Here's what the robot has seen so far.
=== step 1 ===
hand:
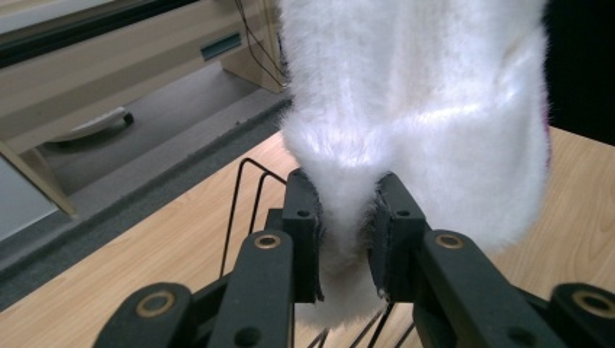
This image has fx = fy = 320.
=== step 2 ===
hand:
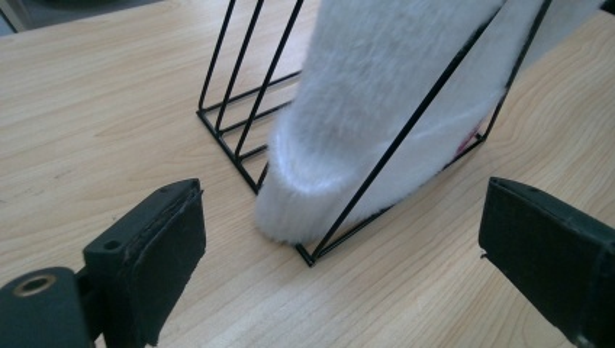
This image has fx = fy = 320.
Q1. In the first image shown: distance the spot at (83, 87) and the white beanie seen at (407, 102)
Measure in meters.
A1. 1.355 metres

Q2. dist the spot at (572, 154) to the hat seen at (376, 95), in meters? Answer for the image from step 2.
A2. 0.249 metres

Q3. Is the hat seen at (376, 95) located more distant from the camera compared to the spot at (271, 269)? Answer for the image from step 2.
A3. no

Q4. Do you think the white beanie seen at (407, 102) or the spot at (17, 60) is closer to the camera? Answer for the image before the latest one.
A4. the white beanie seen at (407, 102)

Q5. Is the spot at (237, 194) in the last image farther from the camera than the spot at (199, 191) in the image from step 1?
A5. no

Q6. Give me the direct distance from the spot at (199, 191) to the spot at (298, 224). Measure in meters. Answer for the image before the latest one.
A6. 0.441 metres

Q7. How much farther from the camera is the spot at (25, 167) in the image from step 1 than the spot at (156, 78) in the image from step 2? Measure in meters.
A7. 0.799 metres

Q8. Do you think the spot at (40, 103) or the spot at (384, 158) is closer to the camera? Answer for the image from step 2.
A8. the spot at (384, 158)

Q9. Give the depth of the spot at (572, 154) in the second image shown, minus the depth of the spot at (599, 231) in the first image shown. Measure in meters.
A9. -0.106 metres

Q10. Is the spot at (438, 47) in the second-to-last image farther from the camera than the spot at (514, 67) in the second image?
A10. no

